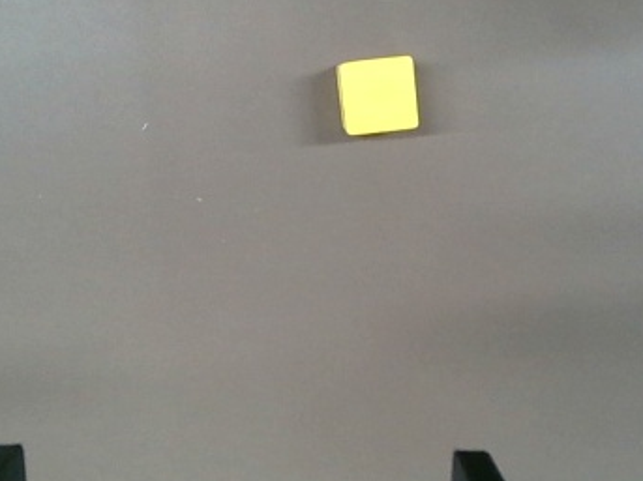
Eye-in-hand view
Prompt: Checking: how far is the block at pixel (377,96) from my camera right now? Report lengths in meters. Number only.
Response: 0.488

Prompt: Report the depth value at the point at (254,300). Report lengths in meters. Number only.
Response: 0.574

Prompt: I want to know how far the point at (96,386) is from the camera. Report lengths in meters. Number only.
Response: 0.587

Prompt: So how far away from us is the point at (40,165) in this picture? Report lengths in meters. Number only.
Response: 0.546

